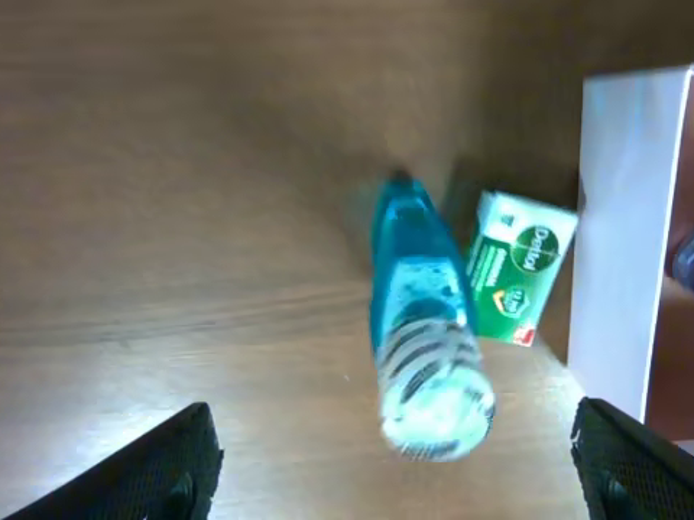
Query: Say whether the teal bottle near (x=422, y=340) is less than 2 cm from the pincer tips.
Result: no
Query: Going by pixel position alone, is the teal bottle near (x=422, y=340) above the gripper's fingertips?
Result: yes
